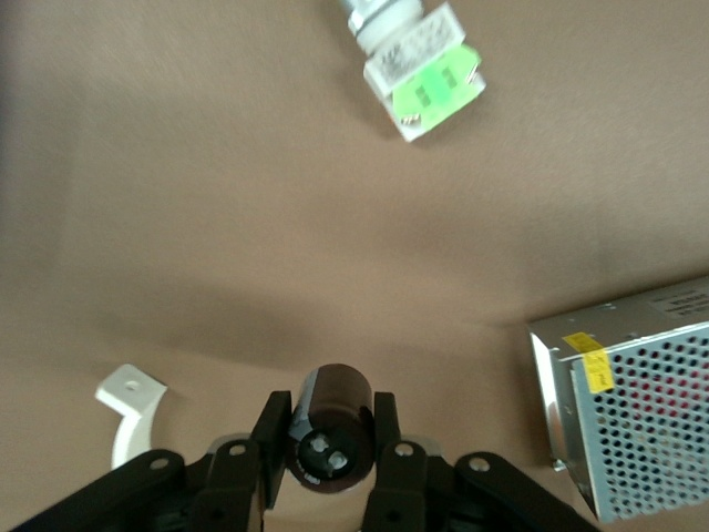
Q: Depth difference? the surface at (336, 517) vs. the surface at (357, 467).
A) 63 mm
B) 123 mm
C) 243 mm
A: B
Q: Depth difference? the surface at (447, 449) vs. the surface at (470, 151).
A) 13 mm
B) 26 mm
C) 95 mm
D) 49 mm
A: D
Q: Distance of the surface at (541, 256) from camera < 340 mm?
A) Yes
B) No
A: A
